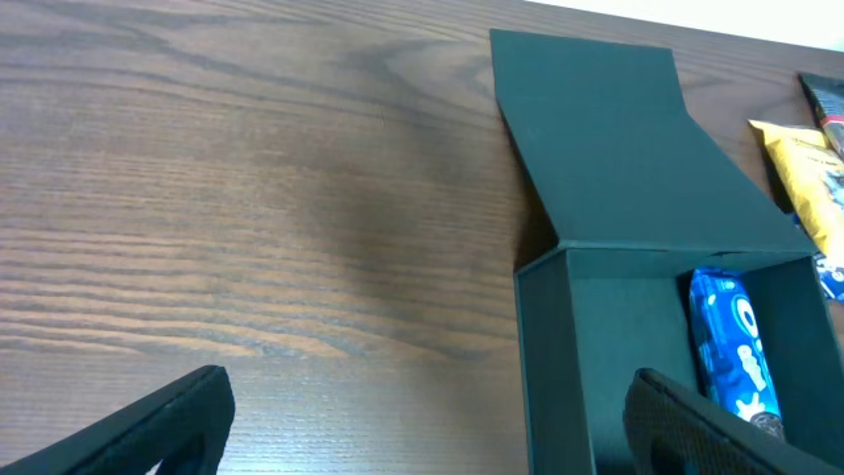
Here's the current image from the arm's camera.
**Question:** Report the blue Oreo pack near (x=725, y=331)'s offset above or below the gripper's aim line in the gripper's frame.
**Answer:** Down: 5.1 inches

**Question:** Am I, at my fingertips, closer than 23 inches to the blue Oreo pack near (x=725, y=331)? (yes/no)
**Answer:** Yes

